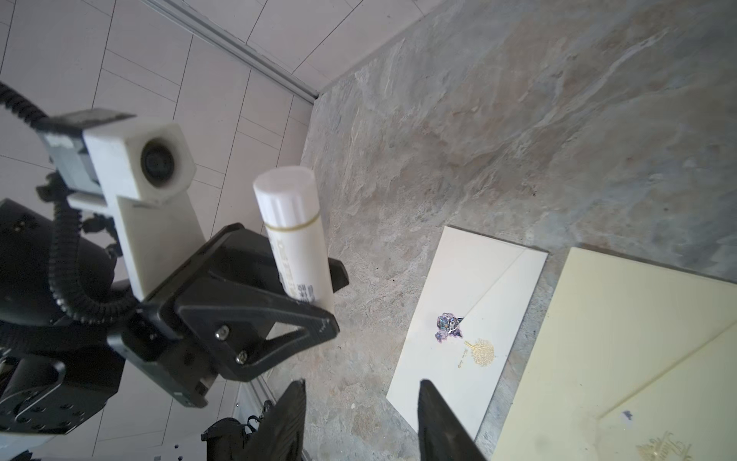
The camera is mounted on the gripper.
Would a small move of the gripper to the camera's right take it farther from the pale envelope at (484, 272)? no
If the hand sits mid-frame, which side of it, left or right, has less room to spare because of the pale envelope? right
